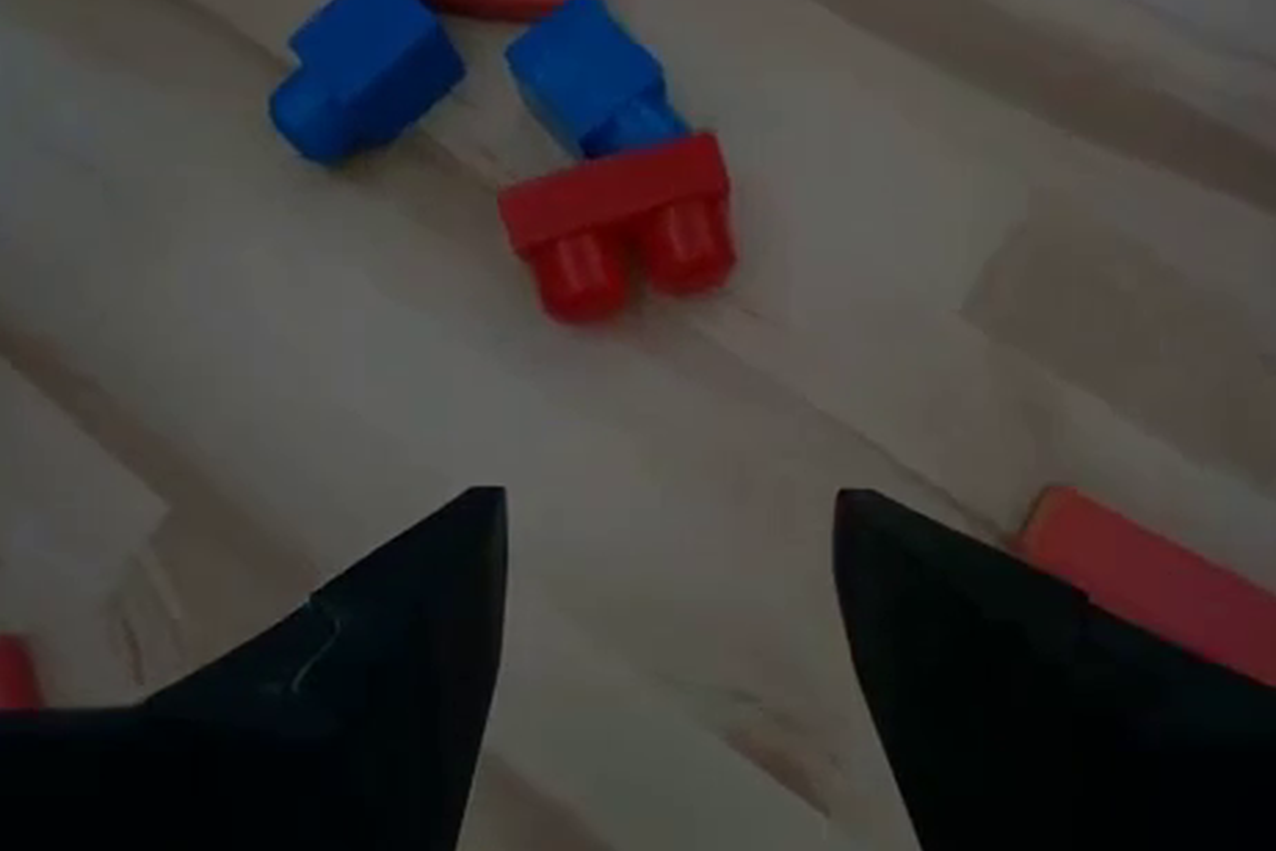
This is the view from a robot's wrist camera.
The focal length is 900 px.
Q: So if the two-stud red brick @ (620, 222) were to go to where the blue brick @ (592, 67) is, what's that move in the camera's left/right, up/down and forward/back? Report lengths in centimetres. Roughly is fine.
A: left by 1, then up by 5, then forward by 1
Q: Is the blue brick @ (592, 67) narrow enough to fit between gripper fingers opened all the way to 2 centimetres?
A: No.
